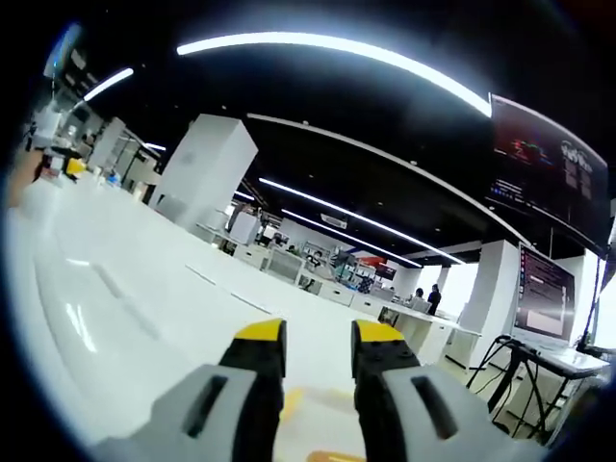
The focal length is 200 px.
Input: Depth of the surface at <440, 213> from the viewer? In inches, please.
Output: 140.7
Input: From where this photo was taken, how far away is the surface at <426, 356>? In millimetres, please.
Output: 2141
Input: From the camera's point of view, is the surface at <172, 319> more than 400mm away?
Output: no
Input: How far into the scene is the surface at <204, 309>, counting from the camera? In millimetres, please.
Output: 316
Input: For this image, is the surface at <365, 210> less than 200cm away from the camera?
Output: no
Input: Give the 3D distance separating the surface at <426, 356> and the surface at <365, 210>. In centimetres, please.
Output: 357.2
